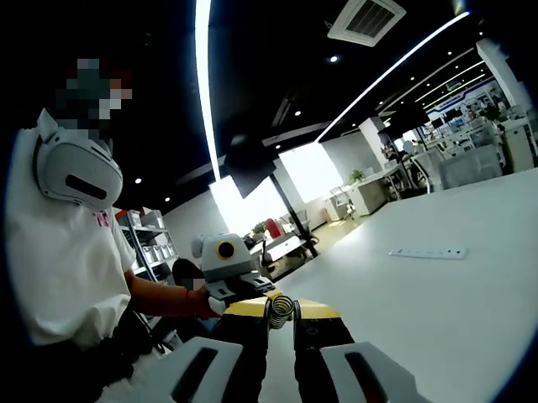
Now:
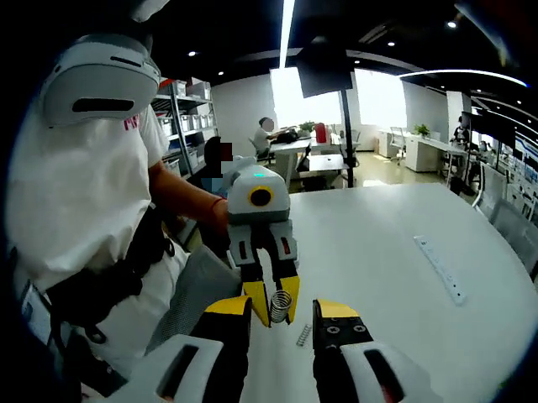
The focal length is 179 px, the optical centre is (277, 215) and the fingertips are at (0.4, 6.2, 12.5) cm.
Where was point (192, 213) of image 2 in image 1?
[170, 310]
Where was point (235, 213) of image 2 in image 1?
[210, 270]
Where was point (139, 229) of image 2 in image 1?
[123, 321]
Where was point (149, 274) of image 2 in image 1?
[139, 363]
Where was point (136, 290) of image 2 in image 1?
[127, 373]
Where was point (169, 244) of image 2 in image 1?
[157, 343]
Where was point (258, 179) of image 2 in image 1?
[220, 236]
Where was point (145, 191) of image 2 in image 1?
[124, 287]
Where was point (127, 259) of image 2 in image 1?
[113, 338]
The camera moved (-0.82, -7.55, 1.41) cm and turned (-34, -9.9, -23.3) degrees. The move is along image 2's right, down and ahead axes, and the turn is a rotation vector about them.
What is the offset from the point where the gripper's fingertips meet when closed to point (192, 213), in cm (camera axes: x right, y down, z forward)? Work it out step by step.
In image 1: (170, 310)
Lens distortion: too large to triangulate
Estimated depth ~ 32.0 cm
Right of the camera ~ -16.6 cm
Down from the camera ~ -0.3 cm
From the fingertips = (right, down, depth) - fingertips = (-16.6, -0.3, 32.0) - (0.4, 6.2, 12.5) = (-17.0, -6.5, 19.5) cm
Is that point where the fingertips would close? no
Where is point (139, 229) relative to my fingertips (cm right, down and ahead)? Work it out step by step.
In image 1: (123, 321)
Lens distortion: too large to triangulate
Estimated depth ~ 20.2 cm
Right of the camera ~ -19.9 cm
Down from the camera ~ 2.1 cm
From the fingertips = (right, down, depth) - fingertips = (-19.9, 2.1, 20.2) - (0.4, 6.2, 12.5) = (-20.3, -4.1, 7.7) cm
Is that point where the fingertips would close? no
